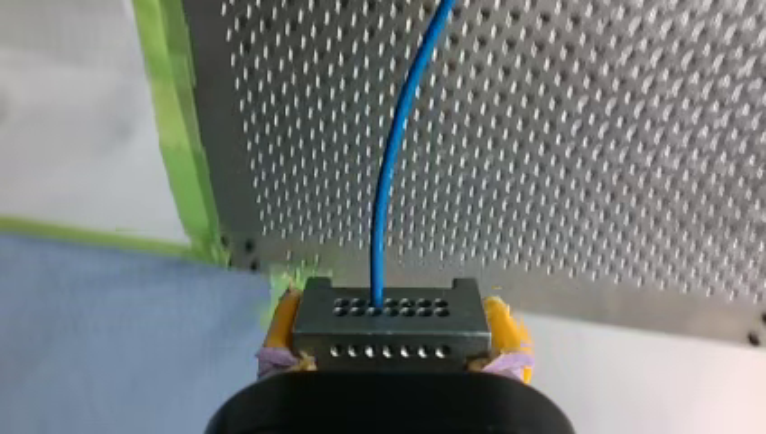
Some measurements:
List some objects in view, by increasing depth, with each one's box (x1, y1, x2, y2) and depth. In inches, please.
- green masking tape: [134, 0, 228, 264]; 16.9 in
- perforated metal sheet: [186, 0, 766, 342]; 16.9 in
- green masking tape: [0, 217, 210, 262]; 25.0 in
- blue cloth: [0, 235, 269, 434]; 28.5 in

